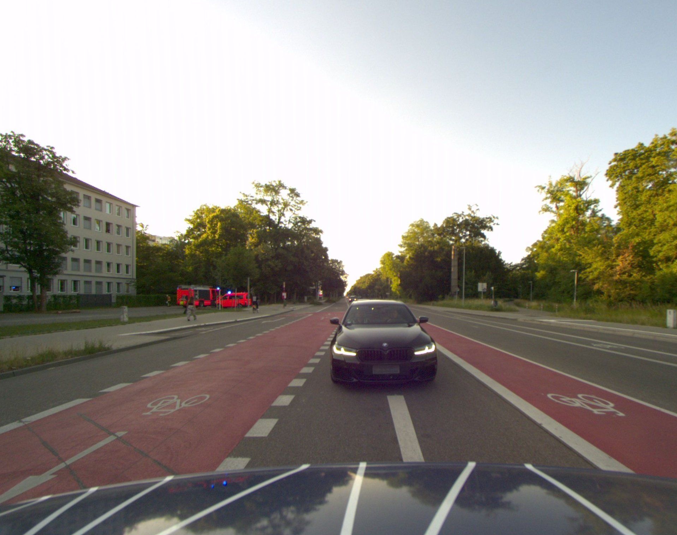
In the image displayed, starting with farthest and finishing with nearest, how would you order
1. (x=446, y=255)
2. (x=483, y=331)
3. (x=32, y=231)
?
(x=446, y=255) → (x=32, y=231) → (x=483, y=331)

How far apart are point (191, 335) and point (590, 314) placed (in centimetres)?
2717

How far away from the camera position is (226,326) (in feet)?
65.3

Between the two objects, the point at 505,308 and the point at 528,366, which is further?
the point at 505,308

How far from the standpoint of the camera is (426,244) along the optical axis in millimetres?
73626

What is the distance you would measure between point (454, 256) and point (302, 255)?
1176 inches

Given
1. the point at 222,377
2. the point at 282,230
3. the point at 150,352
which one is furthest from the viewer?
the point at 282,230

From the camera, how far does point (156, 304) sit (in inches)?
2028

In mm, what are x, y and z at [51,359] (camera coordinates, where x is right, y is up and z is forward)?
(-7255, -2379, 8595)

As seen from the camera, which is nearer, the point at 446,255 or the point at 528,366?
the point at 528,366

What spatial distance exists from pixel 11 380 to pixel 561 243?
5448cm

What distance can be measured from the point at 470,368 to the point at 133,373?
307 inches

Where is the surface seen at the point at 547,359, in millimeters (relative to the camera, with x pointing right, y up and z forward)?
(5678, -2481, 8074)

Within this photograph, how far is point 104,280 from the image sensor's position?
178 feet

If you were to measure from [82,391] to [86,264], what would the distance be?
56.1 m

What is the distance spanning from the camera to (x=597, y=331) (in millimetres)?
14739

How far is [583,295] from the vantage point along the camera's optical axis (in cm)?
3420

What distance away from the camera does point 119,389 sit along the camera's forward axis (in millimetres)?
6362

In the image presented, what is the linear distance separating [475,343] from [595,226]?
47.4 meters

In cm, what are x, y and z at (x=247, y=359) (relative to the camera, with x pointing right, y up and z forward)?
(-249, -255, 891)

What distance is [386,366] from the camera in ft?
15.8

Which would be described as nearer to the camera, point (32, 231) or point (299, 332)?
point (299, 332)

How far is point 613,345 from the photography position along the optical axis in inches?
425
